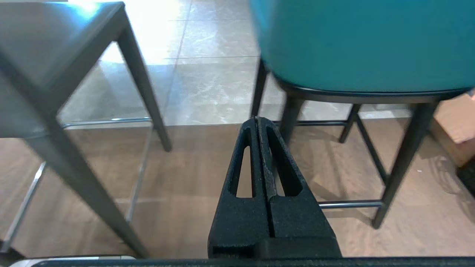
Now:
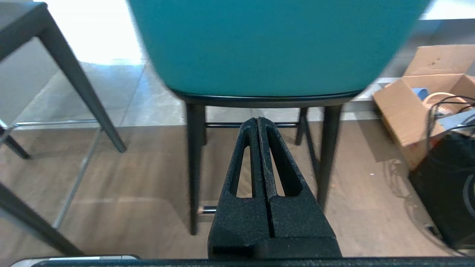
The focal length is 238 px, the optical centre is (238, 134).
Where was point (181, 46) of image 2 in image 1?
[342, 41]
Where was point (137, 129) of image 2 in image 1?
[179, 128]
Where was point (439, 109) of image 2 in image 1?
out of view
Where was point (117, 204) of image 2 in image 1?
[172, 203]
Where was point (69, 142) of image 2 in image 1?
[113, 141]
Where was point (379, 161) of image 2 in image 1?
[424, 158]
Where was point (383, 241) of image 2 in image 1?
[442, 237]
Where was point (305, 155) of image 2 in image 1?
[352, 152]
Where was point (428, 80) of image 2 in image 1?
hidden
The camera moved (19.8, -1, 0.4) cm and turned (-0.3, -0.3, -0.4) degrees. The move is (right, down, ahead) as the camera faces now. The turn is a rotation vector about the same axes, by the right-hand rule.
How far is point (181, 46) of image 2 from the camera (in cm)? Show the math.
Same point in image 1: (342, 41)
Lens distortion: small
Without the rotation = (342, 41) rotated by (0.3, 0.3, 0.4) degrees = (344, 40)
Shift in x = 344 - 181 = 163 px
Pixels from centre = 344 - 238 = 106 px
Depth = (focal length · move right - pixels from centre · move ahead) / shift = (238 · 19.8 - 106 · 0.4) / 163 = (4712.4 - 42.4) / 163 = 4670 / 163 = 28.7 cm
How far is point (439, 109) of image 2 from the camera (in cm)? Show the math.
Same point in image 1: out of view, so can't triangulate
Depth ≈ 92.6 cm
